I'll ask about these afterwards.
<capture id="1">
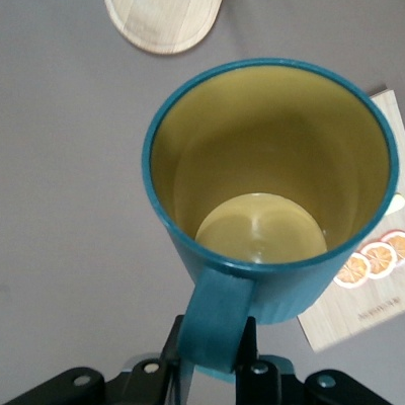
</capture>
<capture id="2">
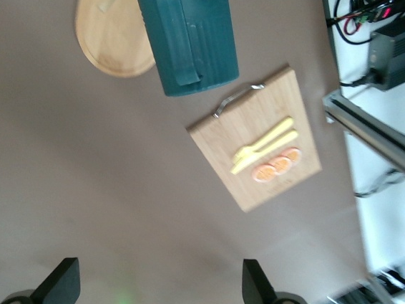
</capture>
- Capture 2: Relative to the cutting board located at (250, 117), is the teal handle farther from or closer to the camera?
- closer
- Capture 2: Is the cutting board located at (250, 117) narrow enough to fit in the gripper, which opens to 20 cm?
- no
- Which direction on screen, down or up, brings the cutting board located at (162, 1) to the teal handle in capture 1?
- down
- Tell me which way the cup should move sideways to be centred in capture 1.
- left
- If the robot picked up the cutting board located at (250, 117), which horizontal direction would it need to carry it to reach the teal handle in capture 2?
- left
